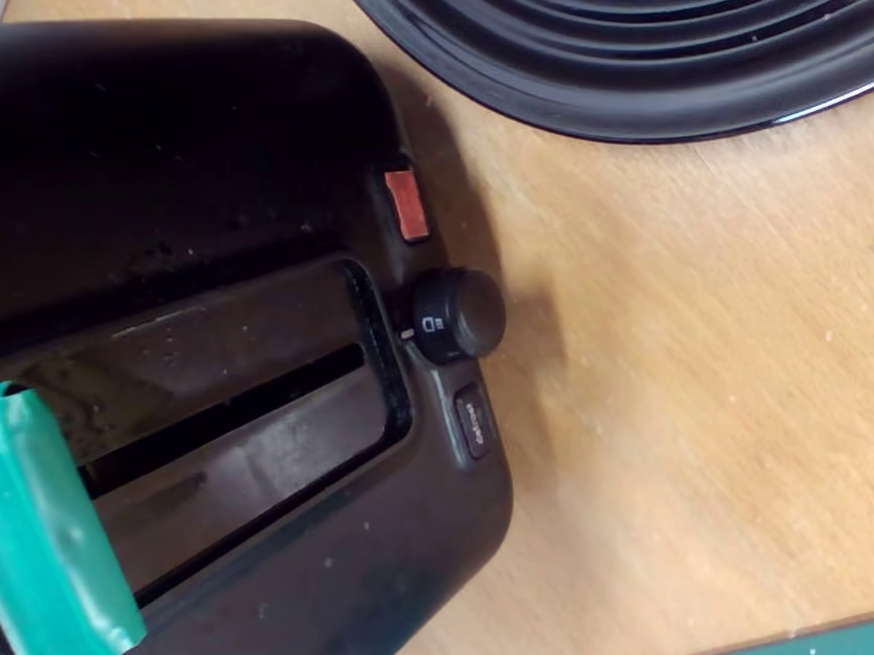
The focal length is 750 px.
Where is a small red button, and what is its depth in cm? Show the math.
Pixel: (401, 181)
Opposite edges: (397, 170), (418, 239)
Apparent size = √((418 − 397)² + (239 − 170)²) = 72 px
Physical size ≈ 2.7 cm
Depth = focal length × physical size ÷ apparent size = 750 × 2.7 ÷ 72 = 28.1 cm
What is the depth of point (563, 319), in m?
0.334
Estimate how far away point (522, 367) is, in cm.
35.4
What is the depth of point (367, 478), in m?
0.260
